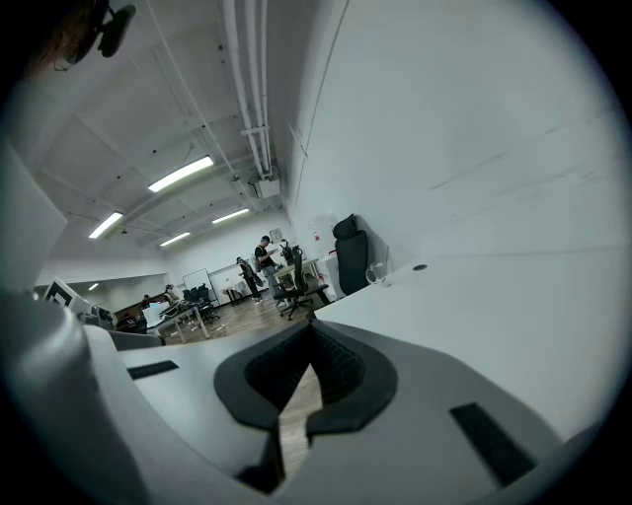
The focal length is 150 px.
Q1. How far away does pixel (218, 175) sit from the point where this was shot, in feet?
A1. 9.9 ft.

Q2. depth from camera for pixel (225, 172)
(Unit: feet)
A2. 10.1 ft.

Q3. How far is pixel (207, 251) away from pixel (177, 252), in feet?
A3. 4.7 ft.

Q4. depth check: pixel (270, 215) vs pixel (203, 335), which is farther
A4. Pixel (270, 215).

Q5. Estimate depth: pixel (207, 251). (Unit: feet)
A5. 15.6 ft.

